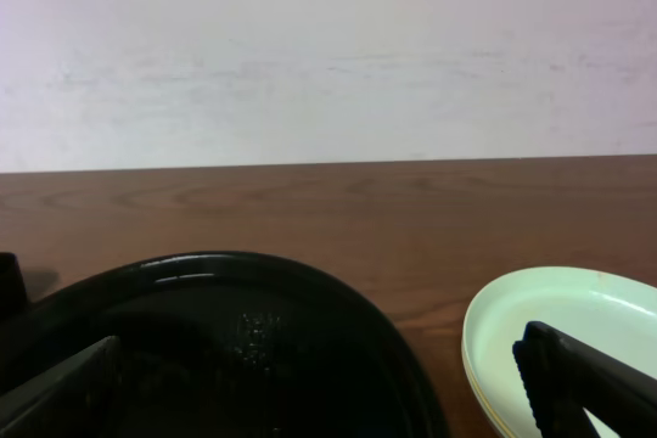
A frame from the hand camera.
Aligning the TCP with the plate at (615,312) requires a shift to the right.
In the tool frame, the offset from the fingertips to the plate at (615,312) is 9.1 inches right, 4.7 inches down and 6.8 inches forward.
